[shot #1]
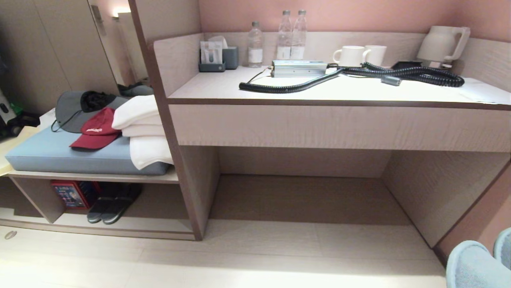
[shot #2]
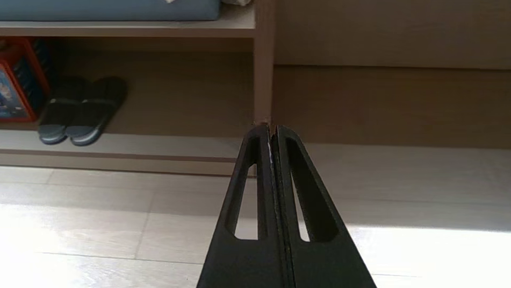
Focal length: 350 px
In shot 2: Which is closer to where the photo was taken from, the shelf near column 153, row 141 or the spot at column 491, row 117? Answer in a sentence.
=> It's the shelf near column 153, row 141.
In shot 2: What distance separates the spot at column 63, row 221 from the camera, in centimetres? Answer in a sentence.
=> The spot at column 63, row 221 sits about 84.8 centimetres away.
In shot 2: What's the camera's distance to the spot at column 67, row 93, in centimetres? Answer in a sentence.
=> The depth is 102.2 centimetres.
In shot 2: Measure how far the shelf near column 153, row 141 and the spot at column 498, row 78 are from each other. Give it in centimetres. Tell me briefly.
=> Approximately 113.4 centimetres.
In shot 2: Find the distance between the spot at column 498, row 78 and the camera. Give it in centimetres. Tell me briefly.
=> 120.0 centimetres, roughly.
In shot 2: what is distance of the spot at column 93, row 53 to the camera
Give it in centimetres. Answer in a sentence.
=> The spot at column 93, row 53 sits about 121.9 centimetres away.
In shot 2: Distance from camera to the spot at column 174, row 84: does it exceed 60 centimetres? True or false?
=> True
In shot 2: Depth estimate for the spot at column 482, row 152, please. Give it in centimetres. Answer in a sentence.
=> The spot at column 482, row 152 sits about 99.2 centimetres away.
